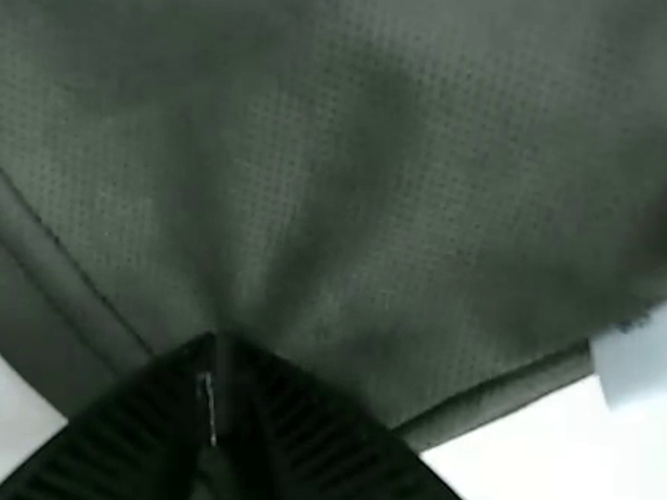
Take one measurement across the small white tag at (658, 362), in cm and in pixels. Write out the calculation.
True span: about 1.3 cm
Opposite edges: (647, 315), (666, 393)
Span in pixels = sqrt((666 - 647)^2 + (393 - 315)^2) = 80 px
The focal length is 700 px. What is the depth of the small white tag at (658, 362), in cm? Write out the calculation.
Depth = focal length * true span / span in pixels = 700 * 1.3 / 80 = 11.4 cm
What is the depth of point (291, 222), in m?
0.117
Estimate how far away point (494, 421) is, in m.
0.124
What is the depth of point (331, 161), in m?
0.115
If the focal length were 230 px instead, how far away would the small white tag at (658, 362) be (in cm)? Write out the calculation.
Depth = focal length * true span / span in pixels = 230 * 1.3 / 80 = 3.7 cm
